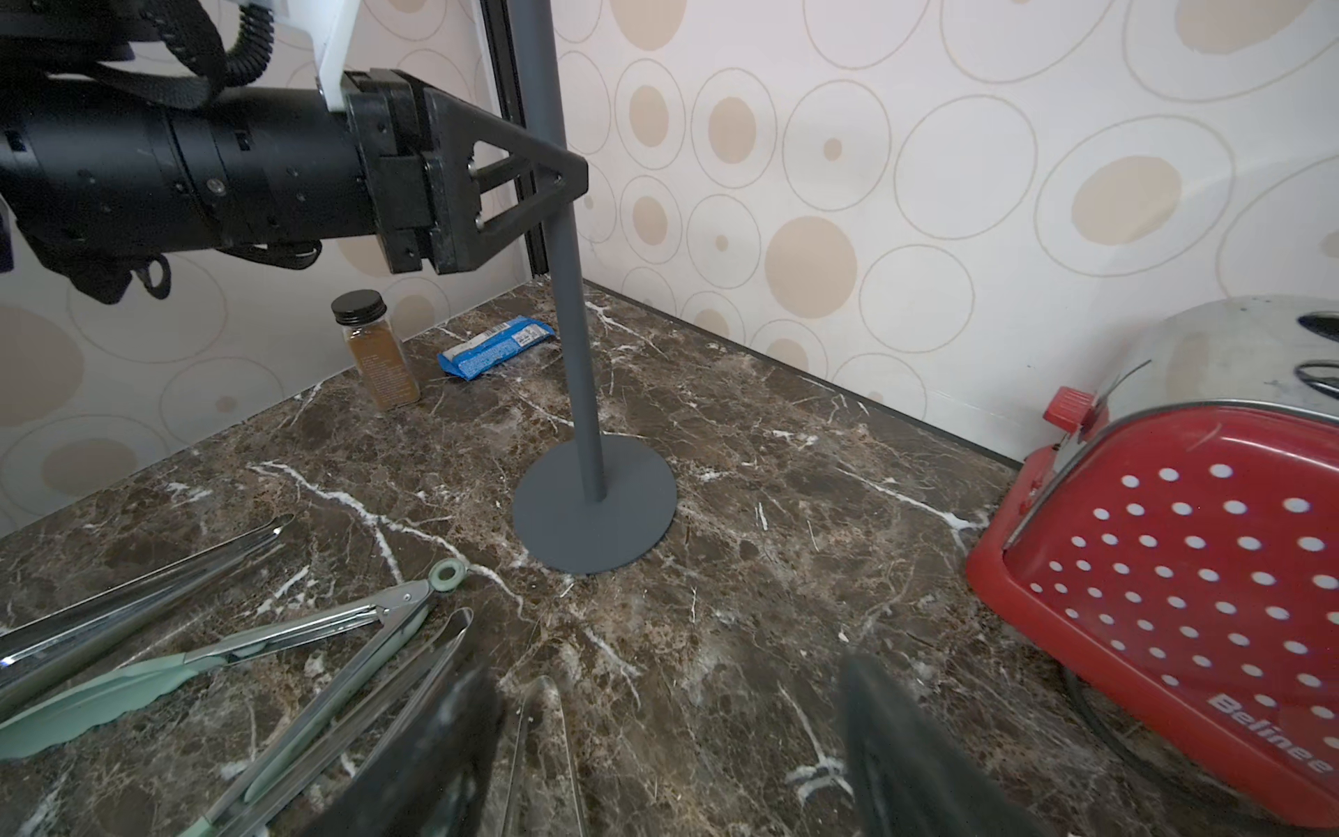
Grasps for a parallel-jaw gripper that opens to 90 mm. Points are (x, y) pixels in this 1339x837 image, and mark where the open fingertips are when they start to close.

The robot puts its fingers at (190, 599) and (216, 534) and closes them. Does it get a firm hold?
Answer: Yes

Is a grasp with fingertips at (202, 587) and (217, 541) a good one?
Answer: Yes

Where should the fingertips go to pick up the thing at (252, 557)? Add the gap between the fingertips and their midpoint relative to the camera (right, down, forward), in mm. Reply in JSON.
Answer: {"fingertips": [[209, 582], [225, 542]], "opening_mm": 34, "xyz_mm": [-339, 103, 352]}

